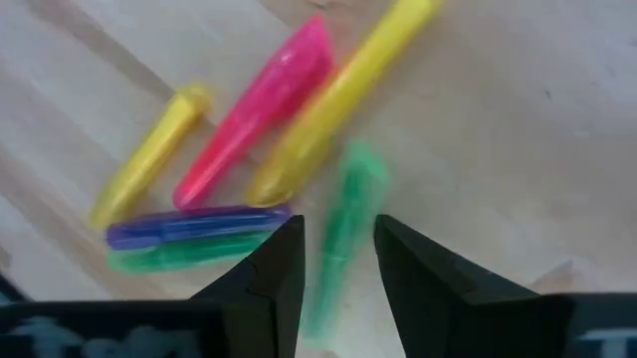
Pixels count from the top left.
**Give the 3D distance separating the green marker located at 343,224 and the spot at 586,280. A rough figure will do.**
3 inches

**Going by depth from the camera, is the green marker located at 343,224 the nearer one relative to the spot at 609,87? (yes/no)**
No

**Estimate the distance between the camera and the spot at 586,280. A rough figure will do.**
4 inches

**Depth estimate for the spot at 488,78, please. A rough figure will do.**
3 inches

